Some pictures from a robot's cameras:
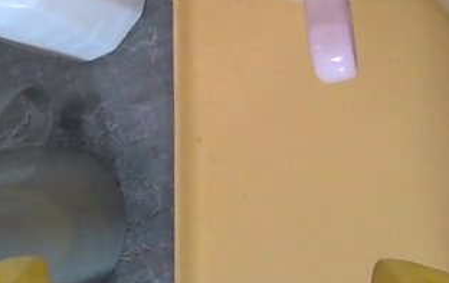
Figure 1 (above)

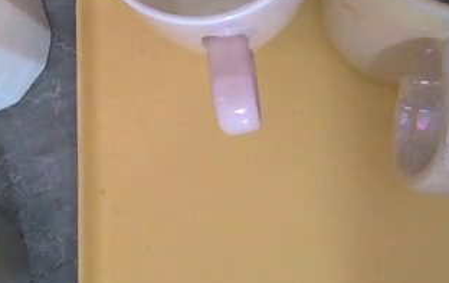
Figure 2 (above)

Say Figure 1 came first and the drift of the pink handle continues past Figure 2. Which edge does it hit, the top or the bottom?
The bottom.

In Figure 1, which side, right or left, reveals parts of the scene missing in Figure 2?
Left.

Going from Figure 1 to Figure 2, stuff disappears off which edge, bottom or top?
Bottom.

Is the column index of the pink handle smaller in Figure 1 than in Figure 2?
No.

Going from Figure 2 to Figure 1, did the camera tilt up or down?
Down.

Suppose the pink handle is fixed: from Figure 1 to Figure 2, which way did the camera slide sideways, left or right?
Right.

